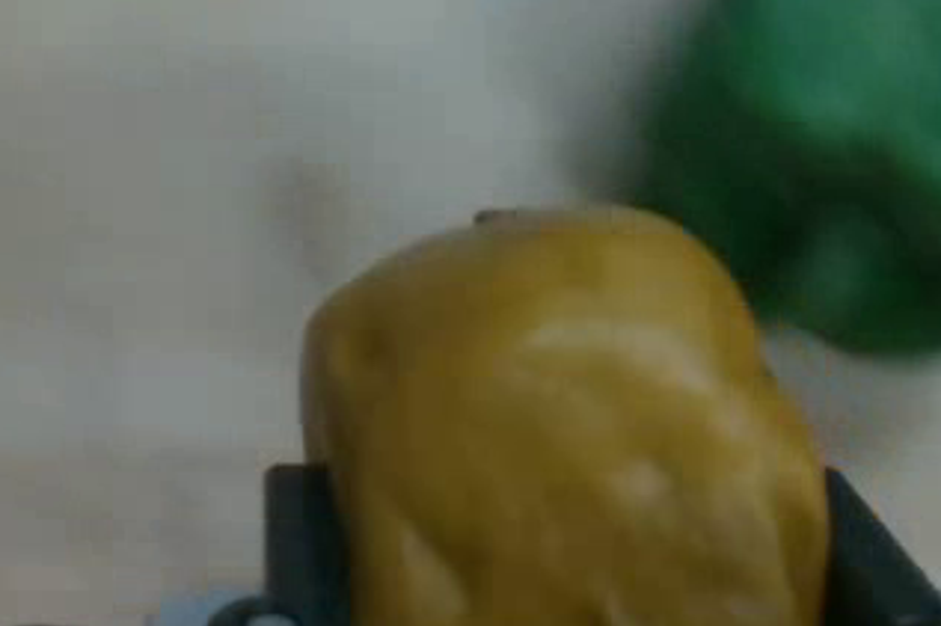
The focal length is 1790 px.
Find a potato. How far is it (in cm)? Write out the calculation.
Pixel: (580, 511)
Endpoints: (342, 522), (826, 522)
Apparent size = 826 - 342 = 484 px
Real size ≈ 4.1 cm
Distance = focal length * real size / apparent size = 1790 * 4.1 / 484 = 15.2 cm
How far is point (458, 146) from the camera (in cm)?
31.4
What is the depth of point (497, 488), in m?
0.153
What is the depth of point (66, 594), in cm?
29.8
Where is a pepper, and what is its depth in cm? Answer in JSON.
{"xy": [924, 54], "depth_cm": 25.1}
